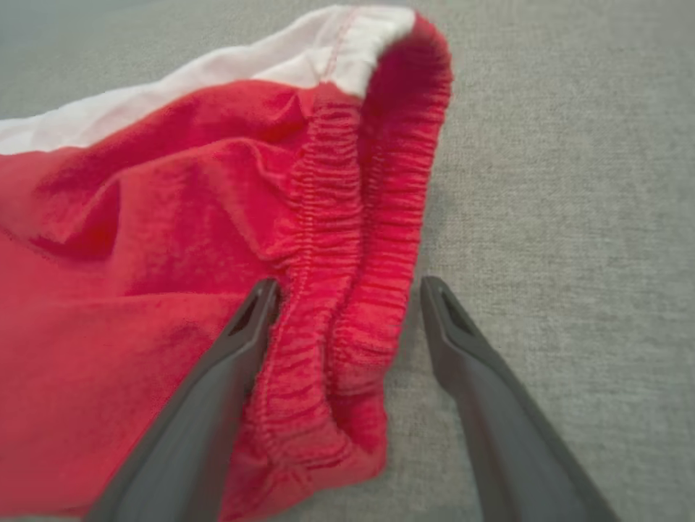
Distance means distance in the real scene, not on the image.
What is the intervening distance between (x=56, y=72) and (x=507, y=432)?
1.160 feet

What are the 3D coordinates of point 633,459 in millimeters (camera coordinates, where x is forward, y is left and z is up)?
(83, -67, -46)

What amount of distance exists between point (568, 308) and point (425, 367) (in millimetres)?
43

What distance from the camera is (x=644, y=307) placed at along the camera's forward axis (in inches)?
3.83

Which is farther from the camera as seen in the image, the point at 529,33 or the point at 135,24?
the point at 135,24

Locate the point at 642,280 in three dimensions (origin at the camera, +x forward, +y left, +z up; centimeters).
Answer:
(10.1, -8.3, -0.6)

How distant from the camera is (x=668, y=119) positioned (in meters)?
0.126

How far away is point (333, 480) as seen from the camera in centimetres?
8.7

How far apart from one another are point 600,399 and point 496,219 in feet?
0.188

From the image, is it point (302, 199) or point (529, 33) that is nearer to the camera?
point (302, 199)

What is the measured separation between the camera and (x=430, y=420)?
94mm

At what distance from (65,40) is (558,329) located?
419 millimetres

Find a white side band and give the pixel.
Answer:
[105, 114]

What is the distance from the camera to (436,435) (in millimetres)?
92

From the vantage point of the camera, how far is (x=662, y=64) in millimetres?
141

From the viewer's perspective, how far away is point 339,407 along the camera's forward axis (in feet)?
0.307

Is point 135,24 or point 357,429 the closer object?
point 357,429

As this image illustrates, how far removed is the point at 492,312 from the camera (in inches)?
4.08

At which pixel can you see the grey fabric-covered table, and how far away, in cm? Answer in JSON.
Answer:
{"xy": [597, 180], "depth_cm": 11.8}

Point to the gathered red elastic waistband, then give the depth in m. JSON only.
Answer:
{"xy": [352, 218], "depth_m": 0.098}
